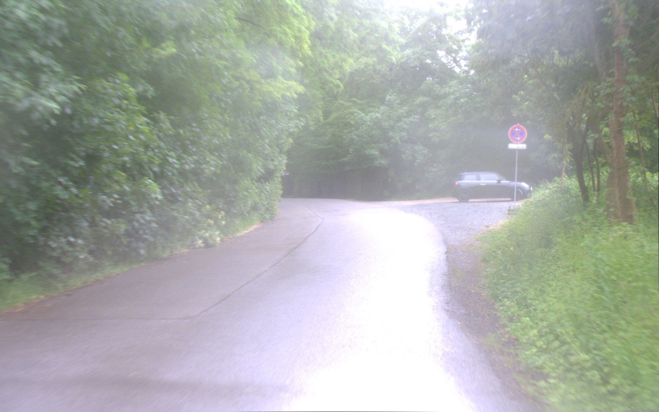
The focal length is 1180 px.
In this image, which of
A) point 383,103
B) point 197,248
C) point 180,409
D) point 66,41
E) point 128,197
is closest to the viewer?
point 180,409

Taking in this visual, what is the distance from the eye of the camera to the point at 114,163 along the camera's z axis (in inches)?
679

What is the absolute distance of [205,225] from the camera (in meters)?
26.8

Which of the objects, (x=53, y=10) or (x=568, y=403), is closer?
(x=568, y=403)

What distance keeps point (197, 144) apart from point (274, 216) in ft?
66.4

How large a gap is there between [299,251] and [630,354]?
1555cm

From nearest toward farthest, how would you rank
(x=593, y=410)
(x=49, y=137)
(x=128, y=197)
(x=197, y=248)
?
(x=593, y=410) → (x=49, y=137) → (x=128, y=197) → (x=197, y=248)

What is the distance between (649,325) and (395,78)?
6345 cm

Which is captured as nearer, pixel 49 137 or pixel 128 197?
pixel 49 137

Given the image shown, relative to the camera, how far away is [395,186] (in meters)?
74.6

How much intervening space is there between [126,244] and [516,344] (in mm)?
10448

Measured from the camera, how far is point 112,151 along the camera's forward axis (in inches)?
676

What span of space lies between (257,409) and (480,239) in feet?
69.6

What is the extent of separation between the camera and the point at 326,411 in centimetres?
835

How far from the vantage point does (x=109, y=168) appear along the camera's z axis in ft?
58.4

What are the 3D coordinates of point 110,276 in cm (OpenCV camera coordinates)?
(-352, 120, 1913)

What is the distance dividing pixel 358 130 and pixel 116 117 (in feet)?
186

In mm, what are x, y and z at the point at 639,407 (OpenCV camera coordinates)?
(2554, 1670, 9630)

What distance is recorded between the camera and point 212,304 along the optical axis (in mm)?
15541

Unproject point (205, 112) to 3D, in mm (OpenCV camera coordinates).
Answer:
(-2662, -1931, 25580)

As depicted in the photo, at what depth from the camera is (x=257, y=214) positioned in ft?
115

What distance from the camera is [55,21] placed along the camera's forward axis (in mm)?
12697
